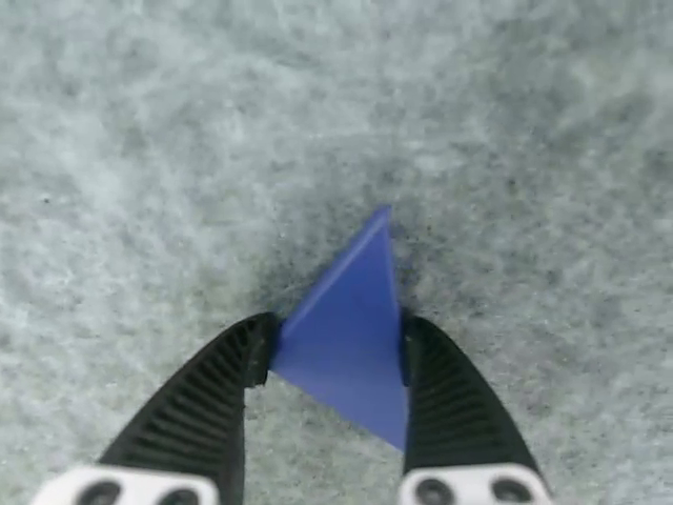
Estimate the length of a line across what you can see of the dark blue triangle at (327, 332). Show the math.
Real size ≈ 2.9 cm
Edge pixels: (278, 336), (400, 327)
Size in pixels = √((400 − 278)² + (336 − 327)²) = 122 px
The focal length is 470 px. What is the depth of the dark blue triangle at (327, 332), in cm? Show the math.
Distance = focal length × real size ÷ size in pixels = 470 × 2.9 ÷ 122 = 11.2 cm
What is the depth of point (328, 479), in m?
0.14
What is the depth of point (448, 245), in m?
0.11
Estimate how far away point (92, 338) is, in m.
0.12
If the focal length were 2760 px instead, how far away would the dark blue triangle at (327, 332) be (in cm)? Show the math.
Distance = focal length × real size ÷ size in pixels = 2760 × 2.9 ÷ 122 = 65.6 cm
